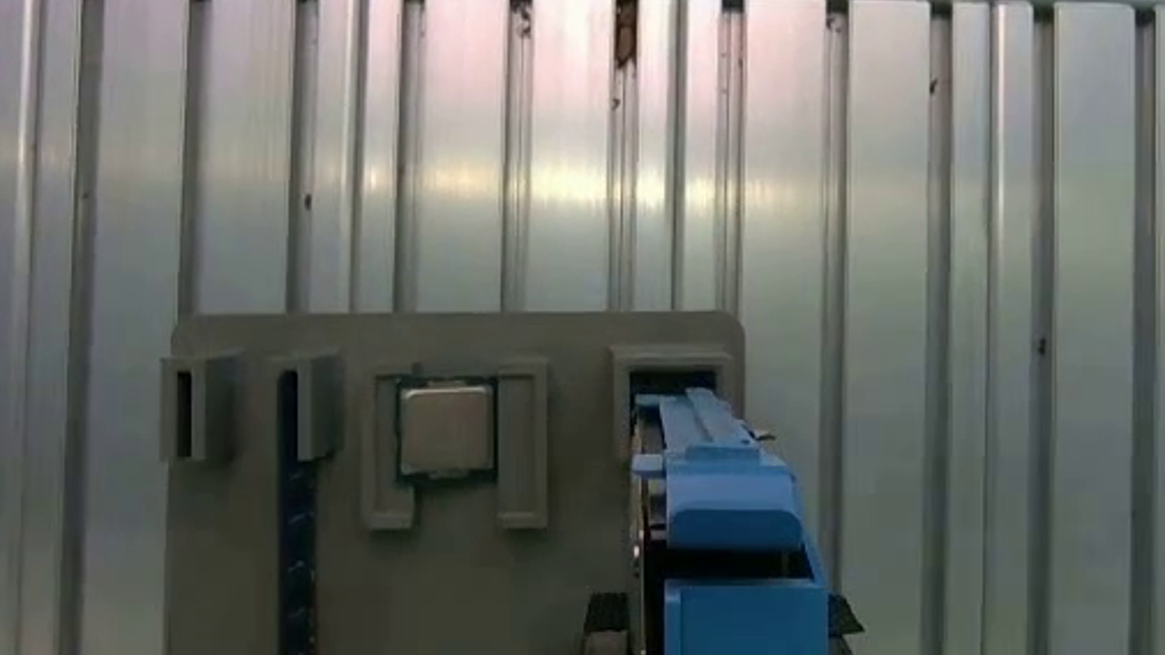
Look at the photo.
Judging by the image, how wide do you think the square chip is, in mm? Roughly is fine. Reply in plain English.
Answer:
The breadth of the square chip is about 33 mm.
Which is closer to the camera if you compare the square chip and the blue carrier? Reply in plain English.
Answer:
Depth-wise, of the square chip and the blue carrier, the nearer is the blue carrier.
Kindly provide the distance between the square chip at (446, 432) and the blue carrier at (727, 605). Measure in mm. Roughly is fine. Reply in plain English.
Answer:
Taking depth into account, the square chip and the blue carrier are 221 mm apart.
